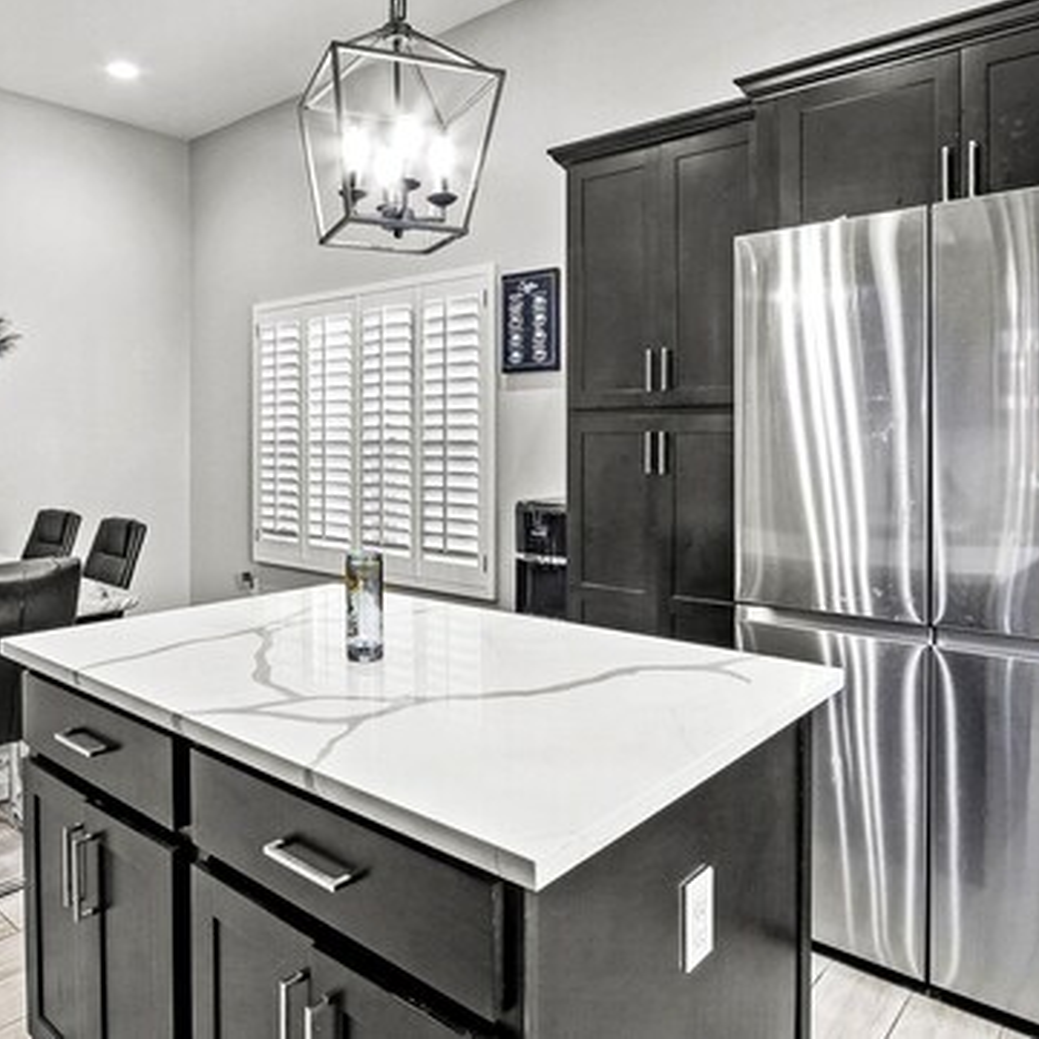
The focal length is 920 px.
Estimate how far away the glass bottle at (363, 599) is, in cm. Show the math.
Edges: (364, 550), (363, 662)
Real size: about 21.9 cm
Size in pixels = sqrt((364 - 363)^2 + (662 - 550)^2) = 112 px
Distance from the camera = focal length * real size / size in pixels = 920 * 21.9 / 112 = 179.9 cm
